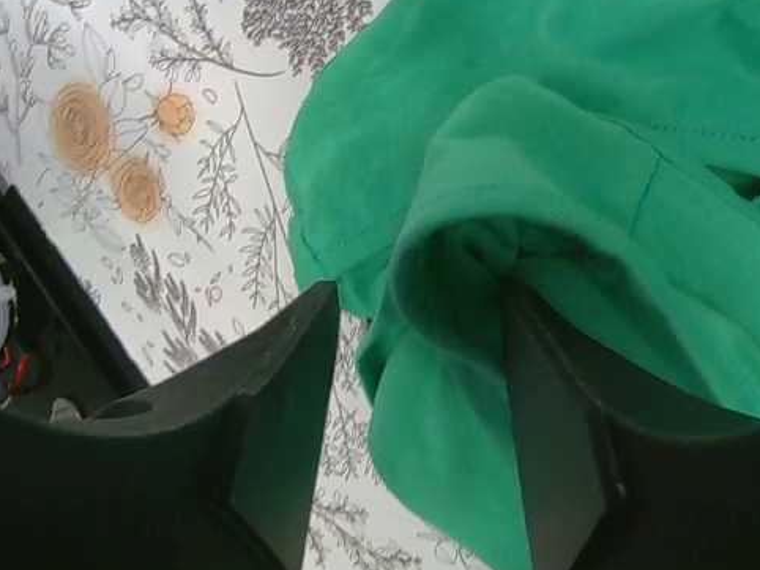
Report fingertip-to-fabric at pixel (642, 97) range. It measures 7.6cm.
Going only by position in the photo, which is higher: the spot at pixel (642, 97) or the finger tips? In the photo, the spot at pixel (642, 97) appears higher than the finger tips.
